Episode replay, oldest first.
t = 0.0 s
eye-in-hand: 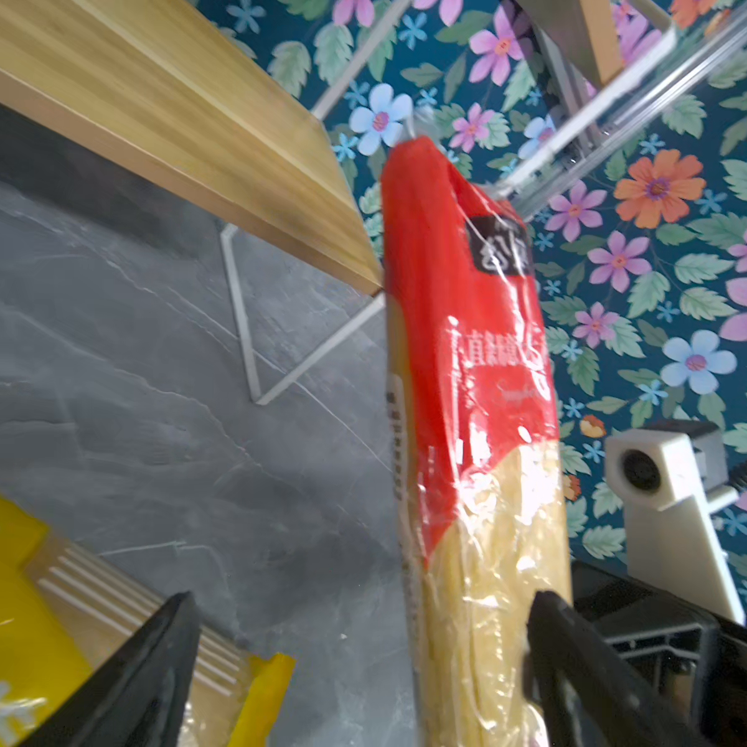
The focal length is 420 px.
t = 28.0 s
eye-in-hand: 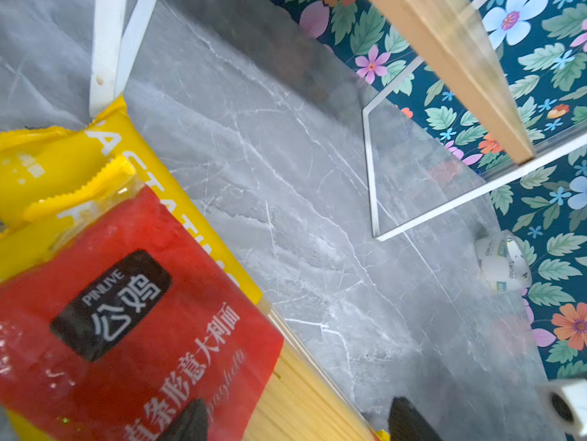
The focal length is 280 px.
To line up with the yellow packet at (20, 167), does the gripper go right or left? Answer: left
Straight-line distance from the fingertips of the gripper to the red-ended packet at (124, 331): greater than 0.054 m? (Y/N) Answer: Y
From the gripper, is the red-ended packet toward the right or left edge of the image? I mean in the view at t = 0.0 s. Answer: right
